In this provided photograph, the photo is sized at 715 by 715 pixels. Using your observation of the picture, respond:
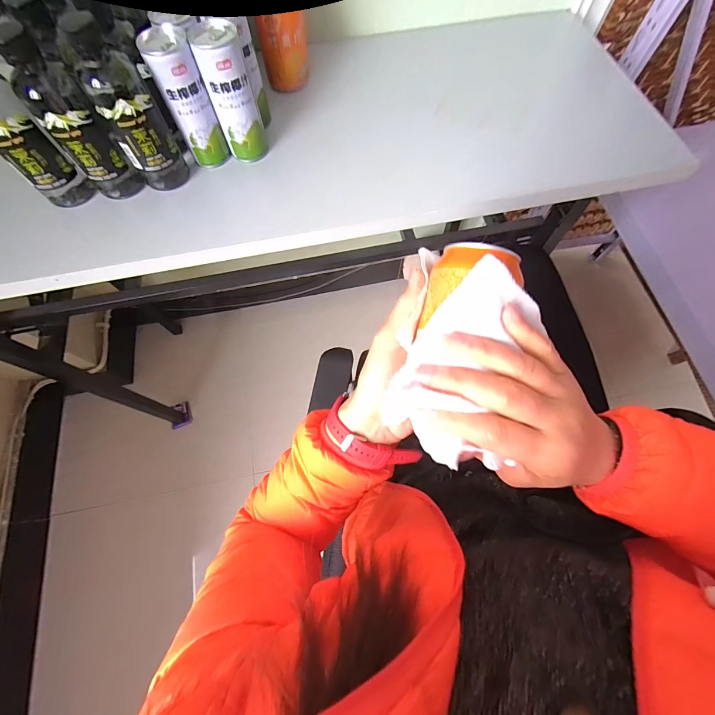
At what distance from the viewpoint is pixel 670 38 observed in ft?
2.330

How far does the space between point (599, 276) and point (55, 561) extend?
81.37 inches

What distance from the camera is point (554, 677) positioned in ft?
0.553

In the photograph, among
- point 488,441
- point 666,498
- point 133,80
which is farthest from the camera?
point 133,80

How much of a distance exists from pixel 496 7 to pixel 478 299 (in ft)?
2.486

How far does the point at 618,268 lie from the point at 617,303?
0.427 ft

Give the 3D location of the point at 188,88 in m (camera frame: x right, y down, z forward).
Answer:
(-0.193, -0.307, 0.392)

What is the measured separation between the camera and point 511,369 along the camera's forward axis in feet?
0.670

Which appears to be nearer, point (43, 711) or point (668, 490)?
point (668, 490)

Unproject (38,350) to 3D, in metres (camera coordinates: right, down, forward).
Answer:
(-0.631, -0.015, 0.679)

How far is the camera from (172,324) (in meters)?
1.257

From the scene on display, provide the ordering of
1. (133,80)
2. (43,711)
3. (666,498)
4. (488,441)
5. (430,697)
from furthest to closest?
(43,711), (133,80), (666,498), (488,441), (430,697)

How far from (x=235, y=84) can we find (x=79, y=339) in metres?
0.955

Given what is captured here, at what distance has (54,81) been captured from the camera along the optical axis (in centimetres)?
35.6

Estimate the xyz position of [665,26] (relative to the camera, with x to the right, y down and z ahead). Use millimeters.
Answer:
(539, -579, 600)

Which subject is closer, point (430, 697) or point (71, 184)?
point (430, 697)

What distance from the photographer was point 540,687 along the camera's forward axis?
0.540 ft

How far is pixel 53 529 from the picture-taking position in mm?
1038

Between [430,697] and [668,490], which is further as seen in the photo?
[668,490]

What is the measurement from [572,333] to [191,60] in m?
0.622

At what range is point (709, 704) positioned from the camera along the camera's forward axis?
0.505ft

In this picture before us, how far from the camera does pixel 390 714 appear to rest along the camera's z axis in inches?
5.62

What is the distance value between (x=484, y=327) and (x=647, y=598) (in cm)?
18.3
